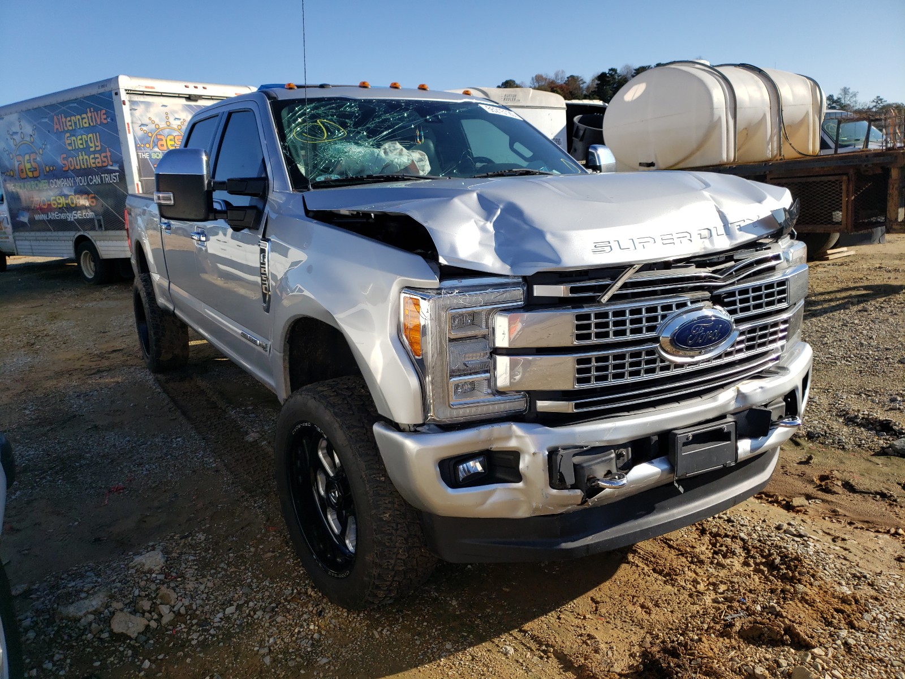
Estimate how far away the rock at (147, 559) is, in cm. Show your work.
Edge pixels: (130, 566), (162, 553)
Real span ~ 15.4 cm
Span in the image = sqrt((162 - 130)**2 + (566 - 553)**2) = 35 px
Focal length ~ 690 px
Distance from the camera = focal length * real span / span in the image = 690 * 15.4 / 35 = 303.6 cm
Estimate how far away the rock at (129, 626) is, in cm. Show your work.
Edge pixels: (111, 619), (144, 629)
Real span ~ 13.3 cm
Span in the image = sqrt((144 - 111)**2 + (629 - 619)**2) = 34 px
Distance from the camera = focal length * real span / span in the image = 690 * 13.3 / 34 = 269.9 cm
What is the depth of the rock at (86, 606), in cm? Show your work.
Edge pixels: (58, 613), (109, 592)
Real span ~ 22.4 cm
Span in the image = sqrt((109 - 58)**2 + (613 - 592)**2) = 55 px
Distance from the camera = focal length * real span / span in the image = 690 * 22.4 / 55 = 281.0 cm
